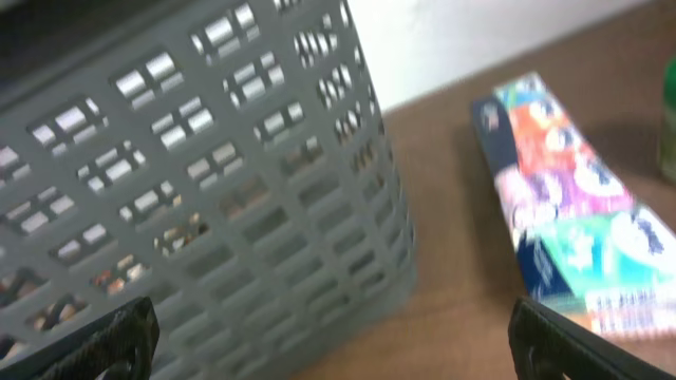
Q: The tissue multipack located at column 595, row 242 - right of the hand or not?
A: yes
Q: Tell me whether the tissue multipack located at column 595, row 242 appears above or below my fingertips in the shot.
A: above
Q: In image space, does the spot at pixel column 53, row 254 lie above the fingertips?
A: yes
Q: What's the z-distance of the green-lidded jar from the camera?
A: 244 mm
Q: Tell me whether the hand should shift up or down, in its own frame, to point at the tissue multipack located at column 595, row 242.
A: down
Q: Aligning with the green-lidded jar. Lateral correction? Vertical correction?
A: 238 mm right, 3 mm up
